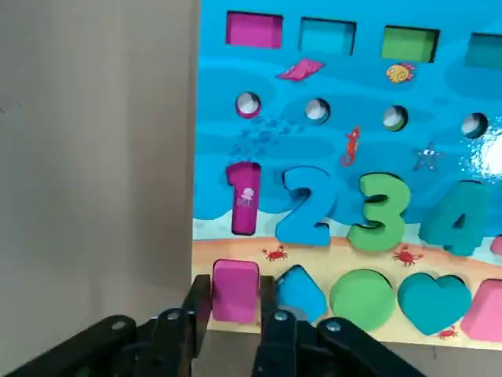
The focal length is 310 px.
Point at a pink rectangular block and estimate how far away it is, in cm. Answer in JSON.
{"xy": [235, 290], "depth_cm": 15.4}
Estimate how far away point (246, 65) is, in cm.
14.7
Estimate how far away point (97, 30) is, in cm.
14.5
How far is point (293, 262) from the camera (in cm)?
17.2
